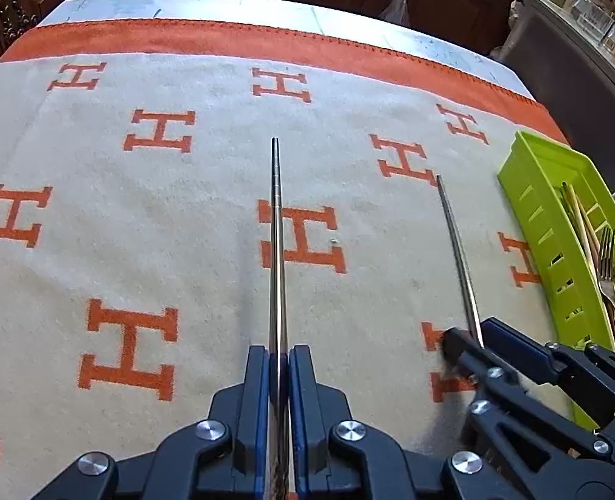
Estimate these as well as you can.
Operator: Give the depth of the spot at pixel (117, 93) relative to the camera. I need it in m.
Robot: approx. 0.243 meters
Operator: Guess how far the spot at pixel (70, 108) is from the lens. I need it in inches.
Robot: approx. 8.9 inches
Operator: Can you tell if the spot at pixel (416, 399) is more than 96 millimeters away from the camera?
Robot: yes
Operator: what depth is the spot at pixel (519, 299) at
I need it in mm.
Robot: approx. 226 millimeters
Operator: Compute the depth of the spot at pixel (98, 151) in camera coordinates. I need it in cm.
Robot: approx. 21.0 centimeters
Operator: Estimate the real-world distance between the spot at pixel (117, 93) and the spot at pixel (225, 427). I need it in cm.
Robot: approx. 26.5 centimeters
